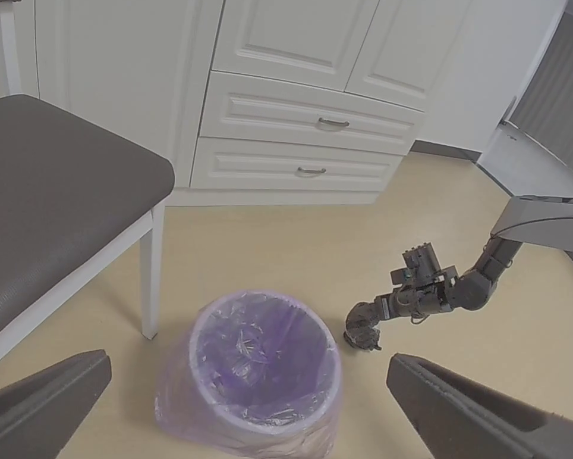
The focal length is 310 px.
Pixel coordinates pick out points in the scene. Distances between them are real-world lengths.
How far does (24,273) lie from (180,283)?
56.6 cm

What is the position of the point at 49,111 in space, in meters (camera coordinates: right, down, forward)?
(-0.355, -0.176, 0.361)

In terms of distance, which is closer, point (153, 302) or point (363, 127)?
point (153, 302)

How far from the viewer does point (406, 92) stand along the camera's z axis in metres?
0.936

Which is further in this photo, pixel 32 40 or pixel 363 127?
pixel 363 127

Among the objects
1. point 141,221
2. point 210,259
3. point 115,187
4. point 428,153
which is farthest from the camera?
point 428,153

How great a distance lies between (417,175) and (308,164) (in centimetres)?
102.8

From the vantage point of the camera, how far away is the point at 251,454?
36.5 cm

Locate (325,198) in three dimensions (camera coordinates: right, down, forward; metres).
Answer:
(0.148, -0.116, 1.167)

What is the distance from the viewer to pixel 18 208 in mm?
228

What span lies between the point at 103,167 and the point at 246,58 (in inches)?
20.12

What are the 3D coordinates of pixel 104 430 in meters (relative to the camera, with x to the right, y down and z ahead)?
(-0.320, 0.378, 0.450)

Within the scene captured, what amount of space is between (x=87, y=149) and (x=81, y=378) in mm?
345

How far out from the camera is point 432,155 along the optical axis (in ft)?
7.045

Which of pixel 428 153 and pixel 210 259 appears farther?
pixel 428 153

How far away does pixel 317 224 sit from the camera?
1105mm

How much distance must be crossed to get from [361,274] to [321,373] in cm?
58.4

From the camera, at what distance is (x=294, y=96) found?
79.7cm

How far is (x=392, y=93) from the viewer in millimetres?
921

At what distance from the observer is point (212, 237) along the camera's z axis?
35.30 inches

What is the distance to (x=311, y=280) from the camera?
0.901 metres

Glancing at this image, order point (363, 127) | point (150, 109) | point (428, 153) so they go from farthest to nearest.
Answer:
1. point (428, 153)
2. point (363, 127)
3. point (150, 109)

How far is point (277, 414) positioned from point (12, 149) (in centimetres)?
47.1
